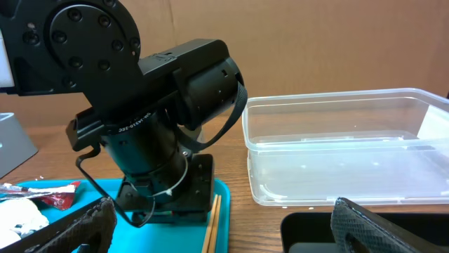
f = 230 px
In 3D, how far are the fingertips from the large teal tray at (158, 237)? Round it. Roughly 0.25 meters
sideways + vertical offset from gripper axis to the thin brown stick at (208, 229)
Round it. Left: 0.02 meters, down: 0.18 meters
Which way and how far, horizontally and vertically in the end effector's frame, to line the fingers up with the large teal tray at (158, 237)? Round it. Left: 0.09 meters, down: 0.19 meters
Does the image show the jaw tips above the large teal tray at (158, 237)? Yes
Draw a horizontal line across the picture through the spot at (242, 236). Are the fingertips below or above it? Above
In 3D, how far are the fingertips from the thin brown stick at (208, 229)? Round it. Roughly 0.23 meters
